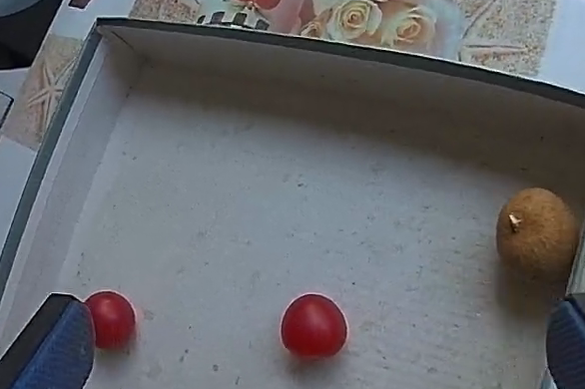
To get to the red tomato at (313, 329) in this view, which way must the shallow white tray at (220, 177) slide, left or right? right
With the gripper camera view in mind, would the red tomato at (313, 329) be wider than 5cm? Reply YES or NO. NO
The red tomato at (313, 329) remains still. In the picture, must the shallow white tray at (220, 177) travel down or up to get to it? down
